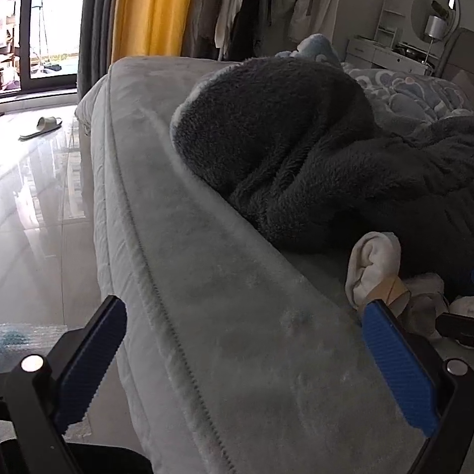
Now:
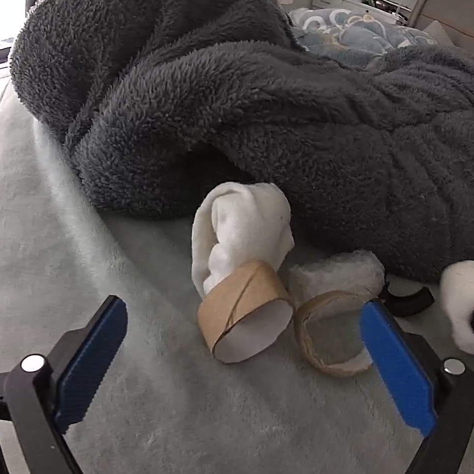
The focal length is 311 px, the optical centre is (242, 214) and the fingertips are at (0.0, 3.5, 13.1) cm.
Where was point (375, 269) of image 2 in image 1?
[439, 283]
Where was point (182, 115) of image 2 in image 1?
[352, 191]
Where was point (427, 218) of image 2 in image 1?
[466, 251]
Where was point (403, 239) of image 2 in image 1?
[453, 265]
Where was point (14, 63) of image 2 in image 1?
[189, 124]
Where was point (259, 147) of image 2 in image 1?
[387, 212]
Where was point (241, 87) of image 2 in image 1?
[384, 178]
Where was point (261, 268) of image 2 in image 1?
[397, 279]
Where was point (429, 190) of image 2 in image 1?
[468, 234]
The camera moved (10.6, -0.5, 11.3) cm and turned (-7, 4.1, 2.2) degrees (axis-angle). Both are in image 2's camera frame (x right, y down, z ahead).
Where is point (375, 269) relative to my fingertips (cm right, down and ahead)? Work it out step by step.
Same point in image 1: (439, 283)
Lens distortion: too large to triangulate
Depth ≈ 18.2 cm
Right of the camera ≈ 8.4 cm
Down from the camera ≈ 3.5 cm
From the fingertips = (right, down, depth) − fingertips = (8.4, 3.5, 18.2) − (0.0, 3.5, 13.1) = (8.4, 0.0, 5.1) cm
Between the fingers? no
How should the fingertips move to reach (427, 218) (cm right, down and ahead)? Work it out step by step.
Same point in image 1: (466, 251)
Lens distortion: too large to triangulate
Depth ≈ 20.2 cm
Right of the camera ≈ 13.8 cm
Down from the camera ≈ 0.2 cm
From the fingertips = (right, down, depth) − fingertips = (13.8, 0.2, 20.2) − (0.0, 3.5, 13.1) = (13.8, -3.3, 7.1) cm
Between the fingers? no
